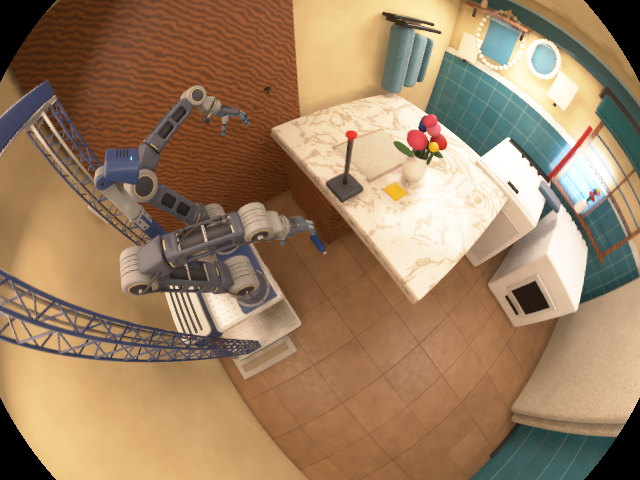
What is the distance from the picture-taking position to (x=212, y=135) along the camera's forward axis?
128.1 cm

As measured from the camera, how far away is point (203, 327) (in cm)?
73.2

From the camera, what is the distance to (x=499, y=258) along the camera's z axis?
1953 mm

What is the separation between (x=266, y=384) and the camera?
1486mm

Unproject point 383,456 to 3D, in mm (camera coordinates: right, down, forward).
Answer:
(562, 1917, 1148)

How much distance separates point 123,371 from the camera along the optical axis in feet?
1.787

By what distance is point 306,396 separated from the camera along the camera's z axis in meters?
1.448

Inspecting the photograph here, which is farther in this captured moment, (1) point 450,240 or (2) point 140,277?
(1) point 450,240

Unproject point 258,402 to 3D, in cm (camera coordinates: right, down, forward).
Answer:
(-52.2, 137.8, 140.8)

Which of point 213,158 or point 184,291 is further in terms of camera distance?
point 213,158

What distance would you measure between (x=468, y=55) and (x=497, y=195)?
1907 mm

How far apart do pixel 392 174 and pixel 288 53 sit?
1.104m

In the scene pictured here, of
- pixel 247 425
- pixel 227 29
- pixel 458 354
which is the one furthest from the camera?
pixel 458 354

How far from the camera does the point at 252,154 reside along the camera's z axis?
1652 millimetres

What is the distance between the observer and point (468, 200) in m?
1.192

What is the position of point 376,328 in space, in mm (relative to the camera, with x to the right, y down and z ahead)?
(486, 761, 1700)

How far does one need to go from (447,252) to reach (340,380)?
1304mm

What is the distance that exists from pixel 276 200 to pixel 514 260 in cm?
267.6

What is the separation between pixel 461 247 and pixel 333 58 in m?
1.696

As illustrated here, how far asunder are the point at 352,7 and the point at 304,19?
1.432 feet

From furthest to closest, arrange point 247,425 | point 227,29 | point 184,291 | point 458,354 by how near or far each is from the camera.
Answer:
point 458,354 > point 247,425 > point 227,29 > point 184,291

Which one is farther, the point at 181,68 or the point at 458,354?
the point at 458,354

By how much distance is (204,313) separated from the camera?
76.4cm
